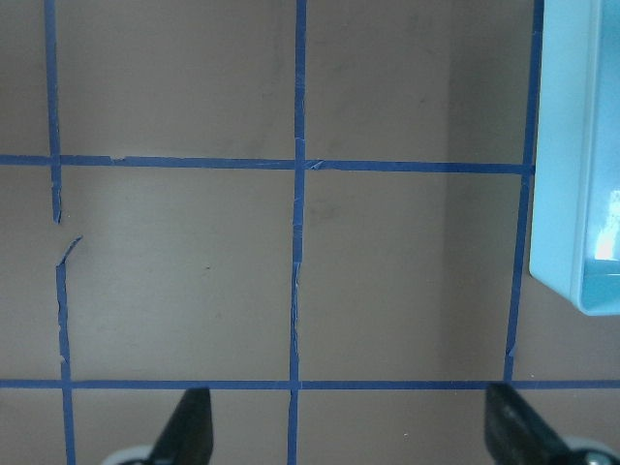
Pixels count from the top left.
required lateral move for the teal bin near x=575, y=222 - right
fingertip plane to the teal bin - 9.7 in
